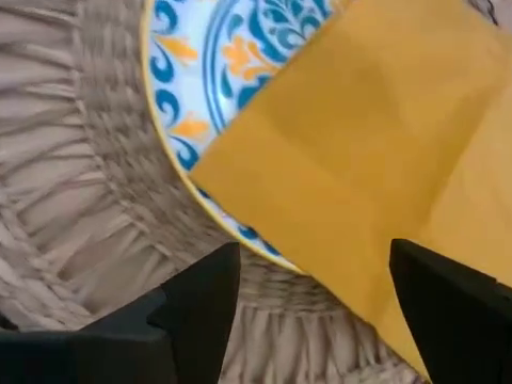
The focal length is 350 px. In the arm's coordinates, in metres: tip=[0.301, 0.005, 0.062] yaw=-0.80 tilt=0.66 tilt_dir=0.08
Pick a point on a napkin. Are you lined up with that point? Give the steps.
Napkin: pixel (387, 145)
Where the gripper would land if lowered straight down: (255, 252)
Offset right in the picture ≈ 0.082 m
Offset up in the picture ≈ 0.061 m
Picture right, in the arm's axes = (cos(yaw), sin(yaw)) = (cos(-0.80), sin(-0.80)) = (0.697, -0.717)
Picture up, in the arm's axes = (-sin(yaw), cos(yaw)) = (0.717, 0.697)
Move = offset right · picture right + offset up · picture up = 0.082 · (0.697, -0.717) + 0.061 · (0.717, 0.697) = (0.101, -0.016) m
Target = tip + move = (0.301, 0.005) + (0.101, -0.016) = (0.402, -0.011) m
Distance to move = √(0.101² + (-0.016)²) = 0.102 m
Lined up (within 0.02 m)? 0.102 ≥ 0.02, so no
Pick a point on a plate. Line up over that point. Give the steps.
Plate: pixel (220, 43)
Where the gripper would land if lowered straight down: (255, 252)
Offset right in the picture ≈ -0.018 m
Offset up in the picture ≈ 0.099 m
Picture right, in the arm's axes = (cos(yaw), sin(yaw)) = (cos(-0.80), sin(-0.80)) = (0.697, -0.717)
Picture up, in the arm's axes = (-sin(yaw), cos(yaw)) = (0.717, 0.697)
Move = offset right · picture right + offset up · picture up = -0.018 · (0.697, -0.717) + 0.099 · (0.717, 0.697) = (0.058, 0.082) m
Target = tip + move = (0.301, 0.005) + (0.058, 0.082) = (0.359, 0.087) m
Distance to move = √(0.058² + 0.082²) = 0.100 m
Lined up before the move (within 0.02 m)? 0.100 ≥ 0.02, so no
